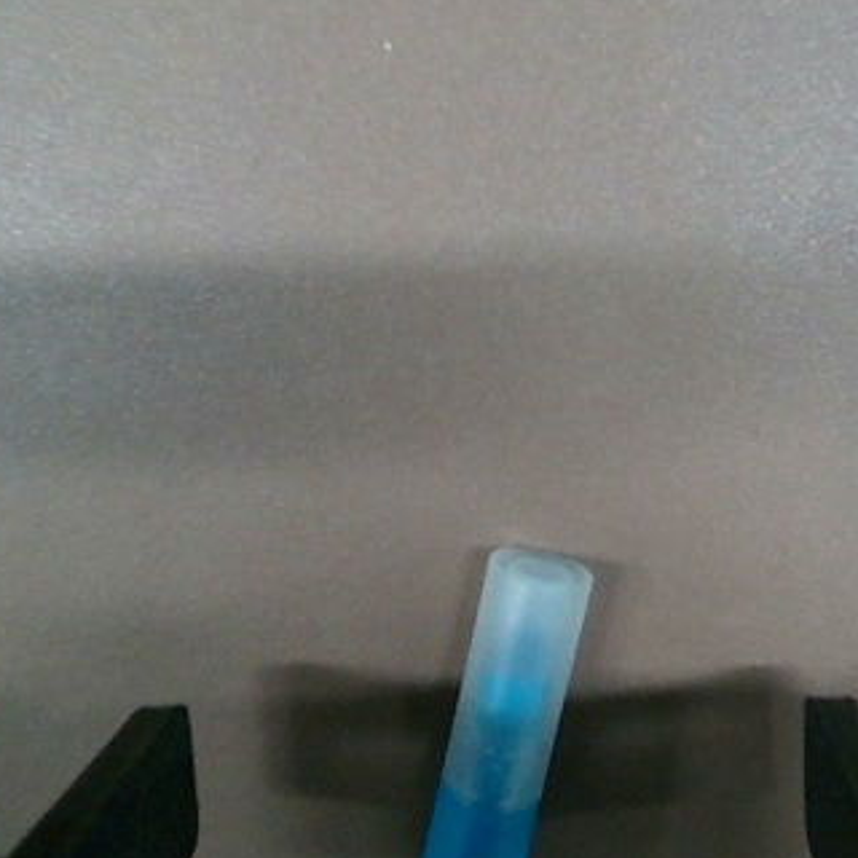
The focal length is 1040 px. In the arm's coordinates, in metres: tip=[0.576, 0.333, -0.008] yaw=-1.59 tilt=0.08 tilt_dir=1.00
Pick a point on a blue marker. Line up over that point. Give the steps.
Blue marker: pixel (492, 794)
Spot straight below the gripper: (501, 719)
Offset right in the image ≈ 0.000 m
Offset up in the image ≈ -0.004 m
Image right, in the arm's axes = (cos(yaw), sin(yaw)) = (cos(-1.59), sin(-1.59)) = (-0.019, -1.000)
Image up, in the arm's axes = (-sin(yaw), cos(yaw)) = (1.000, -0.019)
Move = offset right × image right + offset up × image up = 0.000 × (-0.019, -1.000) + (-0.004) × (1.000, -0.019) = (-0.004, 0.000) m
Goal = tip + move = (0.576, 0.333) + (-0.004, 0.000) = (0.572, 0.333) m
Length of the move = √((-0.004)² + 0.000²) = 0.004 m
Lined up already (within 0.02 m)? 0.004 < 0.02, so yes
